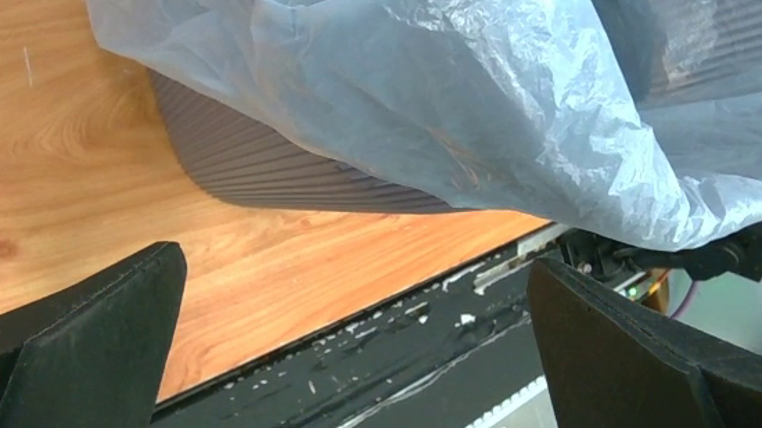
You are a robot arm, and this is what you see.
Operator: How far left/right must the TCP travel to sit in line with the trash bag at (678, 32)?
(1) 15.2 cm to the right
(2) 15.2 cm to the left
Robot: (1)
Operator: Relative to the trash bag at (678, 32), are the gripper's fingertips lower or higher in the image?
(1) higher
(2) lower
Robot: (2)
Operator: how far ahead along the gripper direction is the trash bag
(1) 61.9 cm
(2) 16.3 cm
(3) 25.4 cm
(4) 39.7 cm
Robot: (2)
